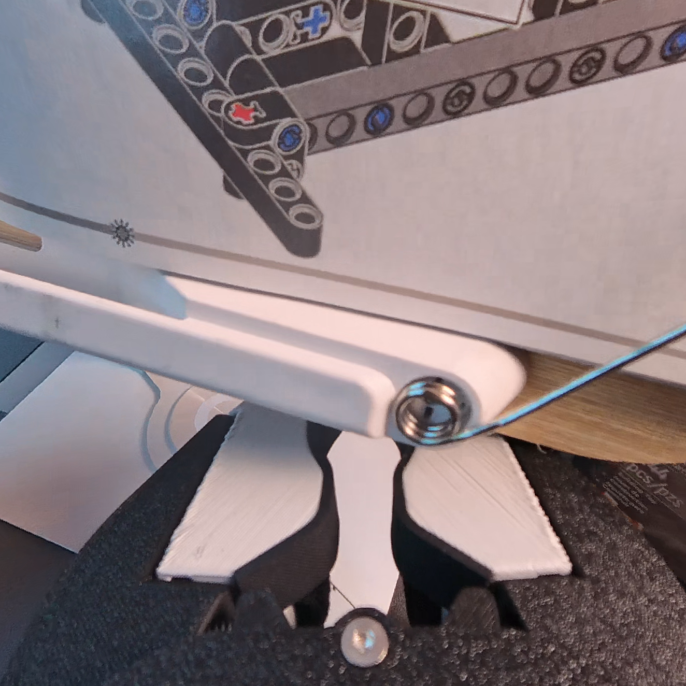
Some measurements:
How far away from the viewer does pixel (643, 483) sit?
(A) 5 inches
(B) 7 inches
(C) 3 inches
(D) 2 inches
=> B
Does pixel (271, 401) lie beyond 1 inch of the camera?
(A) Yes
(B) No
=> A
In this picture, how far from the camera is pixel (333, 547)? Round it.
=> 3 inches
If you measured straight from pixel (271, 401) to pixel (643, 483) with a ruler, what would you get?
(A) 7 inches
(B) 2 inches
(C) 4 inches
(D) 1 inch
=> A
Give me the range from the camera to pixel (403, 496).
(A) 3 inches
(B) 2 inches
(C) 1 inch
(D) 5 inches
=> A
Does the gap between the lens and pixel (241, 131) exceed 5 inches?
(A) Yes
(B) No
=> B
